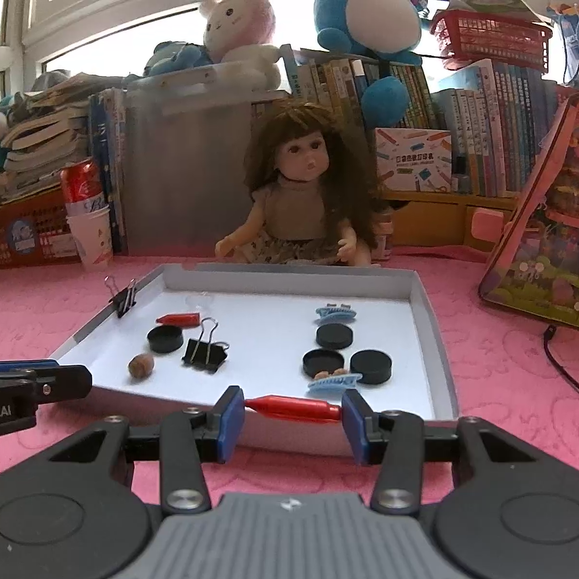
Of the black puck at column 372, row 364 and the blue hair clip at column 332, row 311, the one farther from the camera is the blue hair clip.
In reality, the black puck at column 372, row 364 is 32 mm wide.
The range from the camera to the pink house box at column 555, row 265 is 309 mm.
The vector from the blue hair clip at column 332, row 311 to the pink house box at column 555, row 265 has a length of 250 mm.
